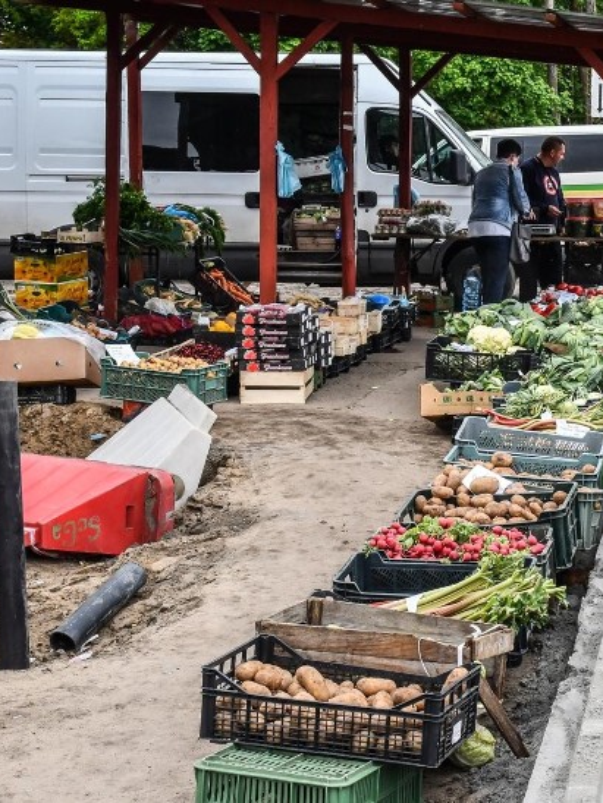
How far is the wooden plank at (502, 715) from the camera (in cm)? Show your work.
Edges: (480, 679), (524, 757)
Real size ≈ 30.4 cm
Apparent size = √((524 - 480)² + (757 - 679)²) = 90 px
Focal length ≈ 1550 px
Distance = focal length × real size / apparent size = 1550 × 30.4 / 90 = 523.6 cm
